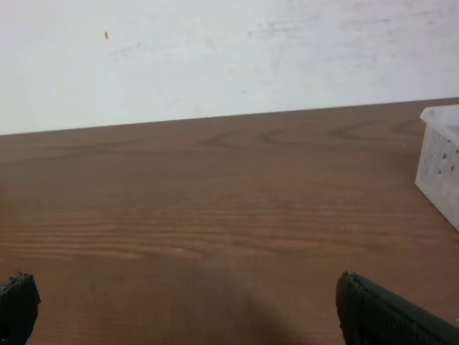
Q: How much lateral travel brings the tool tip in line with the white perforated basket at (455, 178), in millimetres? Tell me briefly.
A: Estimate: 255 millimeters right.
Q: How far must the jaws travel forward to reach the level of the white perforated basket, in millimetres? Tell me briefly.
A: 195 millimeters forward.
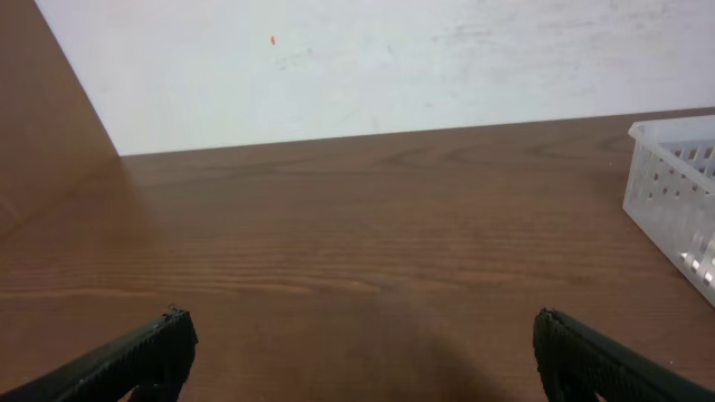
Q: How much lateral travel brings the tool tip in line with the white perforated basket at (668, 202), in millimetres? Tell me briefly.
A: Estimate: 255 millimeters right.
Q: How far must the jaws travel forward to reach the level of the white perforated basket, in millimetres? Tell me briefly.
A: 195 millimeters forward.
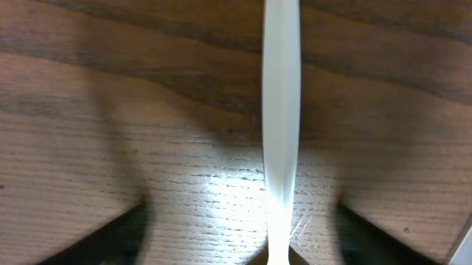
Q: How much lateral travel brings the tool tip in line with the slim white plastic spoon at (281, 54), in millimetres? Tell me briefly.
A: Estimate: 14 millimeters right.
